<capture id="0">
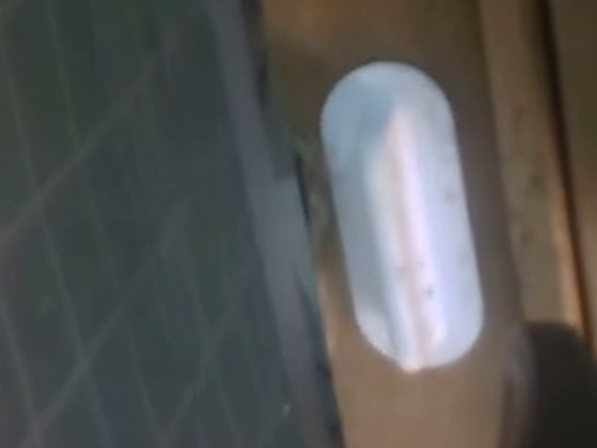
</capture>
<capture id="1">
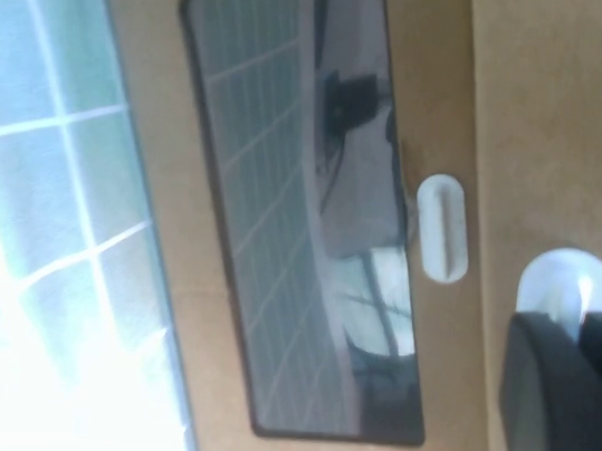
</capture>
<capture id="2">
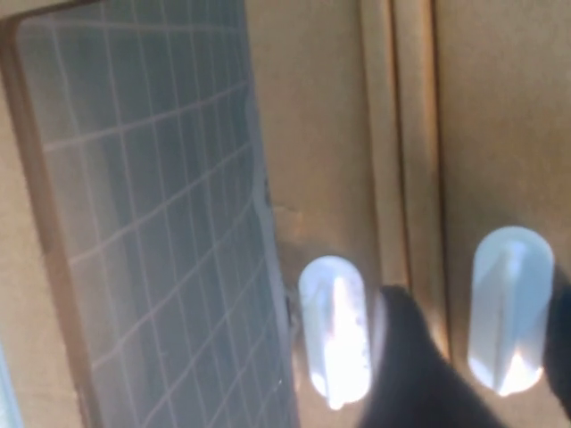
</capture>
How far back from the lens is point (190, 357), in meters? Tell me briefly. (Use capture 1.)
Around 0.287 m.

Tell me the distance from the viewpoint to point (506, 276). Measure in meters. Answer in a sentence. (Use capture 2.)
That's 0.115 m.

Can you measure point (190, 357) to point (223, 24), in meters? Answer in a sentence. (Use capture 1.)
It comes to 0.137 m.

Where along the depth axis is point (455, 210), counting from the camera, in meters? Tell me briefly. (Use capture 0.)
Approximately 0.157 m.

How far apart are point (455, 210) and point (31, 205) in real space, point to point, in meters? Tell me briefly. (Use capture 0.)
Straight line: 0.207 m.

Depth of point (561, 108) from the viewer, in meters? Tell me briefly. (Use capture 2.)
0.109 m or so.

